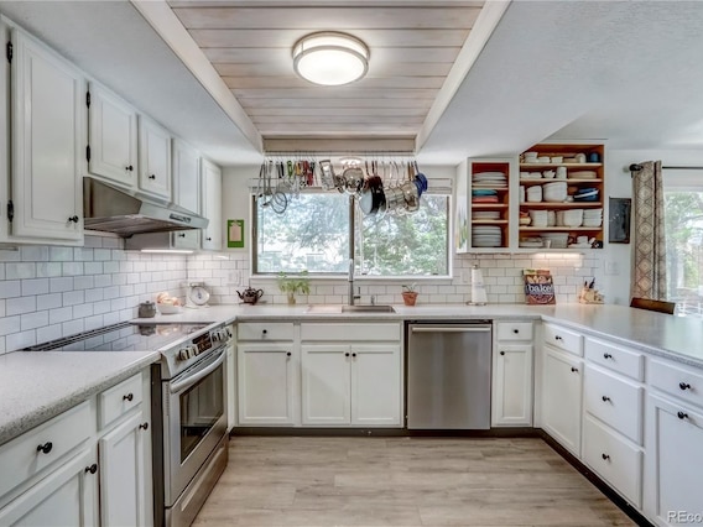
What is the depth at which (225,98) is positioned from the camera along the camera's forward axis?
6.70 feet

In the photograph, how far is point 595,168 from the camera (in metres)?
3.07

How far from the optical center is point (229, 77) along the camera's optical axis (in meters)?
1.94

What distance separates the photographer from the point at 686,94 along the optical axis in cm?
220

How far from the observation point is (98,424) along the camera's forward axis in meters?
1.24

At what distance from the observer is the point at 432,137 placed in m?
2.47

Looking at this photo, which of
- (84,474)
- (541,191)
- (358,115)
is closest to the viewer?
(84,474)

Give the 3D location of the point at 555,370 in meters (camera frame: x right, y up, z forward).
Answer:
(1.38, -0.72, 2.46)

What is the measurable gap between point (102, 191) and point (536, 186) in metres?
3.04

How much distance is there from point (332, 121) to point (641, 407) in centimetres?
240

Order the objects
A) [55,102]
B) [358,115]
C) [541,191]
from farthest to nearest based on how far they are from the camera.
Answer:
[541,191] > [358,115] > [55,102]

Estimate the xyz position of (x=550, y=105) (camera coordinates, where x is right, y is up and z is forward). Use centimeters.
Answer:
(109, 87, 200)

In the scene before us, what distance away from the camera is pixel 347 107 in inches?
90.2

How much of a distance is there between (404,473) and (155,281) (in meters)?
2.20

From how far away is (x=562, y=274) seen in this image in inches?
127

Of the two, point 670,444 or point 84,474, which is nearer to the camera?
point 84,474

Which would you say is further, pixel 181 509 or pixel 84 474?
pixel 181 509

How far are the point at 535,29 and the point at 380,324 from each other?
6.30 ft

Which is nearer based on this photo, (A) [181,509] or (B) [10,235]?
(B) [10,235]

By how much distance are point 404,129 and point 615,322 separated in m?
1.89

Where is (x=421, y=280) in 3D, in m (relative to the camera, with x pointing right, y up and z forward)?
(0.63, -0.15, 3.25)

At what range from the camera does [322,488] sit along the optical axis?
2082 mm

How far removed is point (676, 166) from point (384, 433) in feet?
11.5
